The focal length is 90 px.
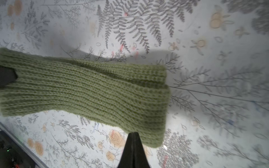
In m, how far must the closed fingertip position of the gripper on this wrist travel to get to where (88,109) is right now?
0.094

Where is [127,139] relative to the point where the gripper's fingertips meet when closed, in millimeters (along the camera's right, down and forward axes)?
(-6, -5, -14)

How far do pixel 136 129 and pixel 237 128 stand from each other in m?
0.121

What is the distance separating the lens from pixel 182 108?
131mm

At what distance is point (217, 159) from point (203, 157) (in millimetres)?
16

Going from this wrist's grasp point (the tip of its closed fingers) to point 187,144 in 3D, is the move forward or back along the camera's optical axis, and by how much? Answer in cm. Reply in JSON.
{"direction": "forward", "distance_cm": 3.7}

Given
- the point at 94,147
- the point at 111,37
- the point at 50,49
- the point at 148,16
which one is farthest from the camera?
the point at 50,49

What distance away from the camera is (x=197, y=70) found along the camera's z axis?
0.121 m

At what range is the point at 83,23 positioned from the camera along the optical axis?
177mm

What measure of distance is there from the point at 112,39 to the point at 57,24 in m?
0.141

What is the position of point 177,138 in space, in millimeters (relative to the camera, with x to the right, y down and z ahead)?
(64, 73, 136)

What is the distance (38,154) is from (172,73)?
405mm

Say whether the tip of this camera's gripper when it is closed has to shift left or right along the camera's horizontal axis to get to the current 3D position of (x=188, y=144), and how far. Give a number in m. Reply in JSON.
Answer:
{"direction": "right", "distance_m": 0.076}

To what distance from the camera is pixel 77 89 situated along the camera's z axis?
0.154 metres

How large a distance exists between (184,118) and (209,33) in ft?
0.347

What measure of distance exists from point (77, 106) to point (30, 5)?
0.883 ft

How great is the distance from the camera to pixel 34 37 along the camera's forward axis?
23.0cm

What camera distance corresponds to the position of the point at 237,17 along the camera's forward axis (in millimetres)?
104

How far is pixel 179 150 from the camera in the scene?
136mm

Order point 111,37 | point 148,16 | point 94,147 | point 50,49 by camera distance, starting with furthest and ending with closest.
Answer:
point 50,49 > point 94,147 > point 111,37 > point 148,16

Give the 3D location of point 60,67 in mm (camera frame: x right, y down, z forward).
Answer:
(-121, -25, 156)

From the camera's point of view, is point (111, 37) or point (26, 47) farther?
point (26, 47)

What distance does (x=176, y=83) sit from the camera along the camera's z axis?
0.429ft

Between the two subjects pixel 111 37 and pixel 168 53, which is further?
pixel 111 37

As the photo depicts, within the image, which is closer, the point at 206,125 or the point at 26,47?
the point at 206,125

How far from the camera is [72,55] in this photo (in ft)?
0.632

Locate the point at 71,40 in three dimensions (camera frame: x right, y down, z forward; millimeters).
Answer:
(-127, -82, 191)
